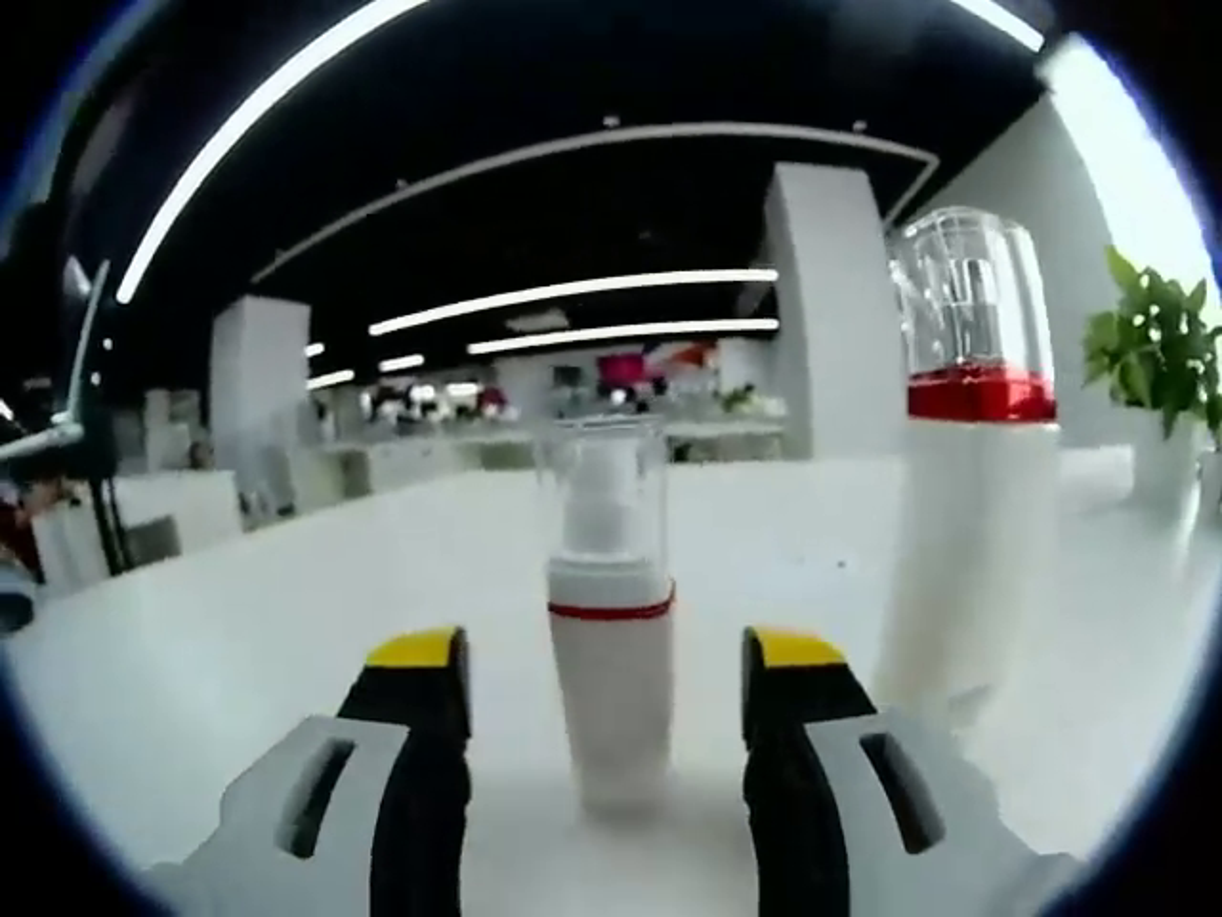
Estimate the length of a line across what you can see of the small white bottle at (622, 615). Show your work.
Actual size ≈ 2.8 cm
Edge pixels: (548, 615), (673, 615)
Size in the image = 673 − 548 = 125 px
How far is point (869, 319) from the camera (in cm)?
202.5
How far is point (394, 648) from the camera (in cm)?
8.5
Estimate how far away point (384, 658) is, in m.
0.080
